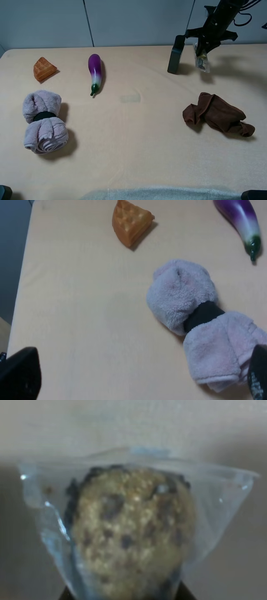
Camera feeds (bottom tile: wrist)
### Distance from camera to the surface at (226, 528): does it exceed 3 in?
yes

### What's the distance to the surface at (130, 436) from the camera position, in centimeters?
18.2

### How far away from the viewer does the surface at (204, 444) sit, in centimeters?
18.1

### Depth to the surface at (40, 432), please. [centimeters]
18.3

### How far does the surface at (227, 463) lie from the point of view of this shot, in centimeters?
18.3

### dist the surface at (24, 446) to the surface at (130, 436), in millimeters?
47

